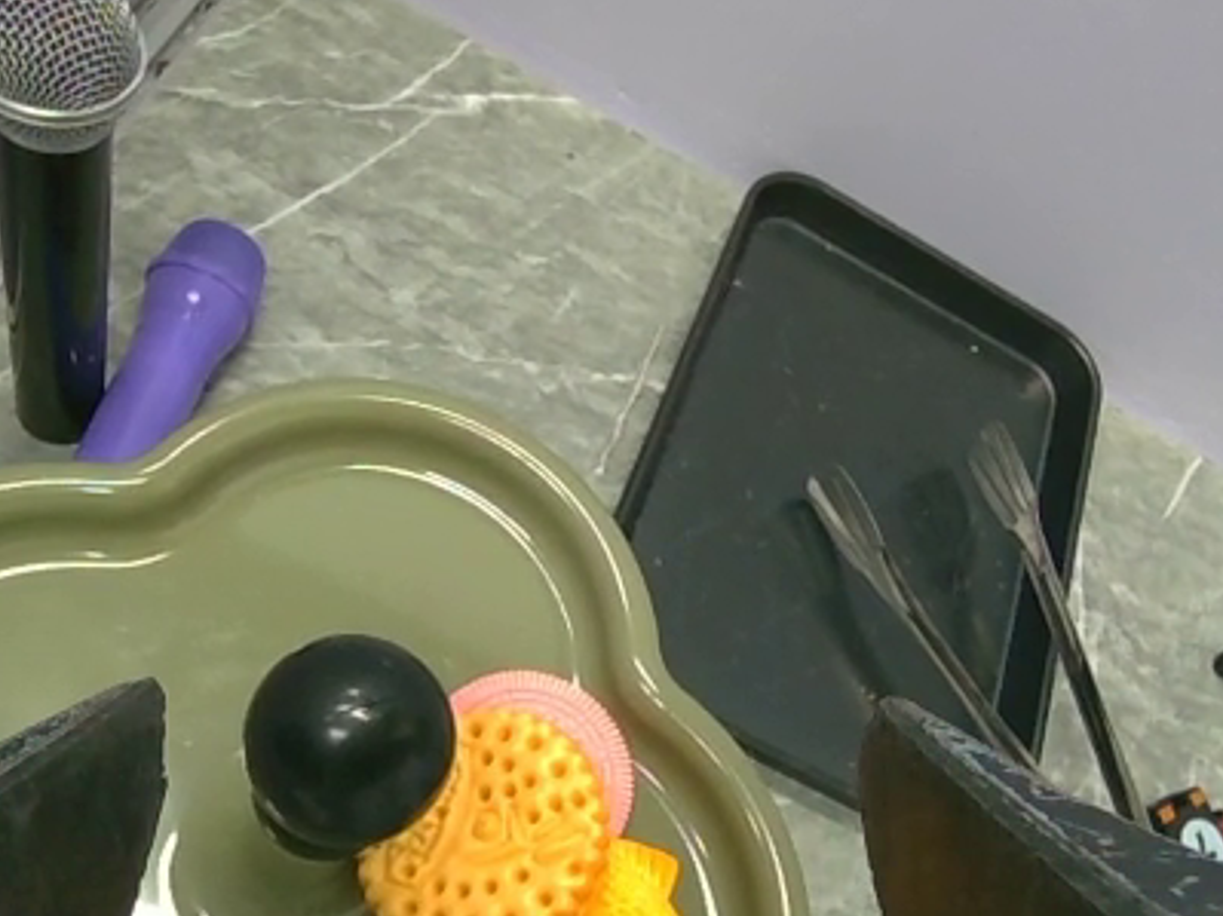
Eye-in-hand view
With zero at the image's left edge, would a horizontal ruler reading at the purple handle exceed one at the pink biscuit at (531, 690)?
Answer:
no
To grab the pink biscuit at (531, 690) from the side while staying clear of the black knob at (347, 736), approach from its left or right side, camera's view?
Answer:
right
In a pixel editor, which arrow, right or left, would you hold to drag a marker placed on the black knob over to the microphone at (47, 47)?
Answer:
left
Sweeping across the picture rightward, which of the microphone or the orange round biscuit at (488, 874) gets touched last?
Answer:
the orange round biscuit
To push the purple handle away from the orange round biscuit at (488, 874), should I put my hand on the right or left side of the purple handle, as seen from the camera?
Answer:
right
If the two objects were actually the same size, which would look smaller in the image, the black knob or the pink biscuit at (531, 690)?
Answer:
the pink biscuit
